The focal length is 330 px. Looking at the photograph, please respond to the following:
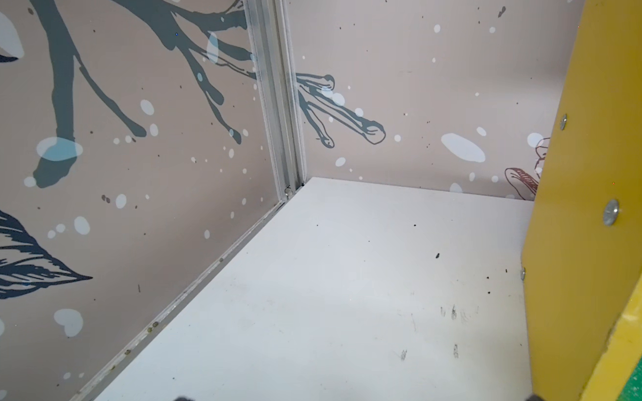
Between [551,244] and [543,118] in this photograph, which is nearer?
[551,244]

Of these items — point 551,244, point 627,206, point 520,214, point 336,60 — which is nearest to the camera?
point 627,206

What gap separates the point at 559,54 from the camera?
1.217 feet

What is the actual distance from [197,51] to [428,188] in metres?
0.35

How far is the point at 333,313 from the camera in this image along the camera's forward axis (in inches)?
11.19

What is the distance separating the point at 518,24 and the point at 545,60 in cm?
5.1

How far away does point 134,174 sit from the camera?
342mm

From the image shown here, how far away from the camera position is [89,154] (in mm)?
305

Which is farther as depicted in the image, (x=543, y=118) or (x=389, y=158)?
(x=389, y=158)

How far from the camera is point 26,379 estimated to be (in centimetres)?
27.2

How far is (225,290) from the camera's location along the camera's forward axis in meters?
0.33

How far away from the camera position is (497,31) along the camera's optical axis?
1.273 feet

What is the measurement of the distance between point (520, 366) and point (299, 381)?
160mm

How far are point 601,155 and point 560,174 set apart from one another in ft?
0.25

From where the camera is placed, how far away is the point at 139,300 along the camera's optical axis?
0.36 metres

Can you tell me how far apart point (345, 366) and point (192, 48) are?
349 millimetres

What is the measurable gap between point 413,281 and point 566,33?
32.1 cm

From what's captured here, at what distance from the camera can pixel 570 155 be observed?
0.668ft

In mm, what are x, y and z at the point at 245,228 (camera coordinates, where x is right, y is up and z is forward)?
(-108, -40, 502)

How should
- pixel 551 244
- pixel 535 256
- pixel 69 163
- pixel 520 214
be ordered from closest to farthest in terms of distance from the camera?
pixel 551 244
pixel 535 256
pixel 69 163
pixel 520 214

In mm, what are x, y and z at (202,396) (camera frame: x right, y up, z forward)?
(-83, -130, 235)

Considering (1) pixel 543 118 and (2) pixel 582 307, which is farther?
(1) pixel 543 118

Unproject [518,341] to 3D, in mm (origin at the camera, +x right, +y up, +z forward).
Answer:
(154, -102, 236)
